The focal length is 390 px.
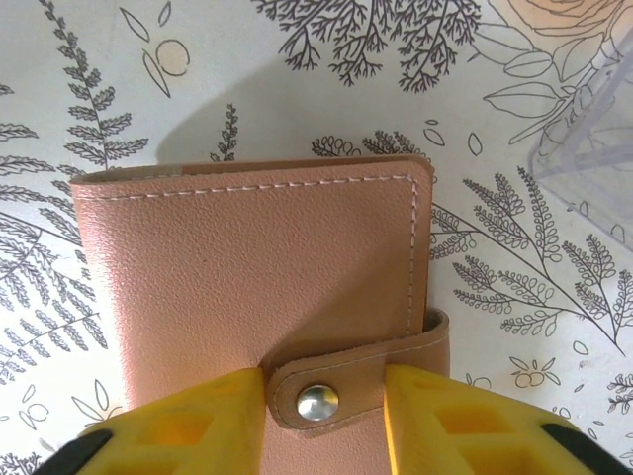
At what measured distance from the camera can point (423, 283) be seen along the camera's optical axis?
0.278ft

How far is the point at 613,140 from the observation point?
0.094 metres

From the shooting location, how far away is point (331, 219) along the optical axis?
77 millimetres

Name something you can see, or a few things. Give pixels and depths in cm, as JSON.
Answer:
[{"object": "stud", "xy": [317, 402], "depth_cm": 8.3}, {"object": "card holder", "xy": [247, 267], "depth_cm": 7.8}, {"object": "snap strap", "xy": [376, 361], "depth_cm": 8.5}]

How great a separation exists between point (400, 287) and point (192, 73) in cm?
6.6

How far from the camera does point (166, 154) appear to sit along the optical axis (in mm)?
90

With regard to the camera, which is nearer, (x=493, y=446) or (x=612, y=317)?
(x=493, y=446)

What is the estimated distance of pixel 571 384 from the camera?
4.60 inches

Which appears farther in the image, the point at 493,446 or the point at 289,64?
the point at 289,64

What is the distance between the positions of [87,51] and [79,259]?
4.9cm

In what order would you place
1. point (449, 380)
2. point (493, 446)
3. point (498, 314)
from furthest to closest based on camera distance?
point (498, 314) > point (449, 380) > point (493, 446)

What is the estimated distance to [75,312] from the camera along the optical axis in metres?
0.101

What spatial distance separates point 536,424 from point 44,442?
13.1 centimetres

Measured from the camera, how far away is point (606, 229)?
101mm

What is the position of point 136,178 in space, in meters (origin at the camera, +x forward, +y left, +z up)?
(0.072, 0.034, 0.011)

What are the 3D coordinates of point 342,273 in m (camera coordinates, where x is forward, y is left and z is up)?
(0.081, -0.005, -0.008)

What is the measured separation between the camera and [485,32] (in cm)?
8.5

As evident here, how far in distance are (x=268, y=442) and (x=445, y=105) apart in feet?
0.293
